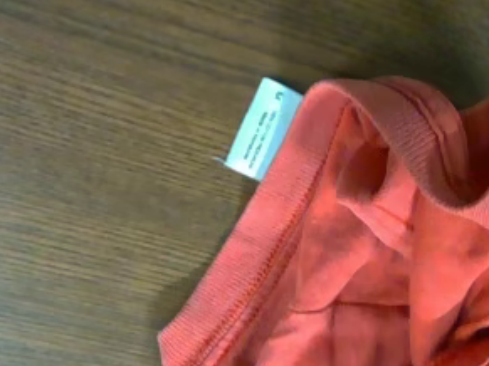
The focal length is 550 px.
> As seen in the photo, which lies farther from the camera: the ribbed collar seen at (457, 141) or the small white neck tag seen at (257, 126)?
The farther one is the small white neck tag.
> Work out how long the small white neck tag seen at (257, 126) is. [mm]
About 35 mm, I think.
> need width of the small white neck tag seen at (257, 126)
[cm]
1.6 cm or so.
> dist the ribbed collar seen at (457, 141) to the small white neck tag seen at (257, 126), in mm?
It's about 71 mm.
